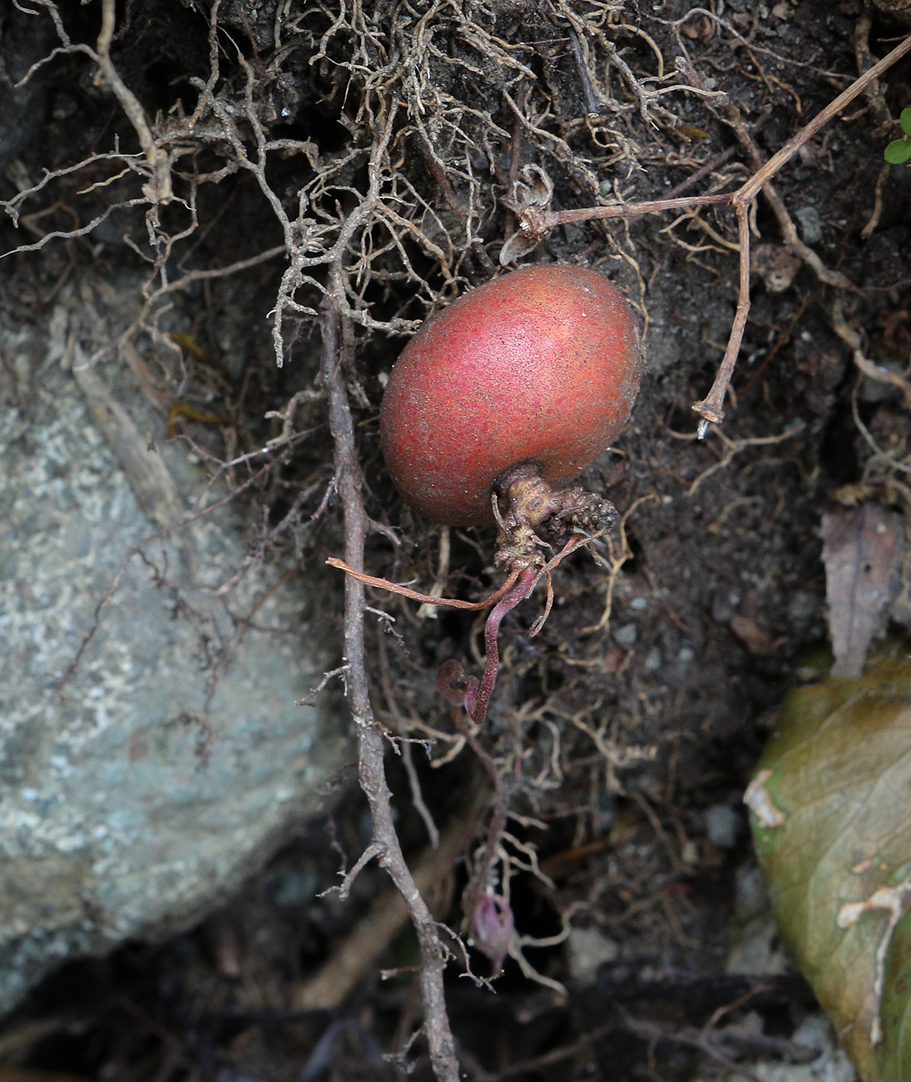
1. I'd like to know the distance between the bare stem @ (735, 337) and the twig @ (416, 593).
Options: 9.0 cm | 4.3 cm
4.3 cm
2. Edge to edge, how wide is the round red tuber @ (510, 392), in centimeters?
2.1 cm
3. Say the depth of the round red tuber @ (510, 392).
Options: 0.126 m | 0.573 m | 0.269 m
0.126 m
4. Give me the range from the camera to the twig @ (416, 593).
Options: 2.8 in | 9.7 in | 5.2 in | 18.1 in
5.2 in
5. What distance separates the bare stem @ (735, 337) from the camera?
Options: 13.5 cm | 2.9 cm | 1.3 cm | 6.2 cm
13.5 cm
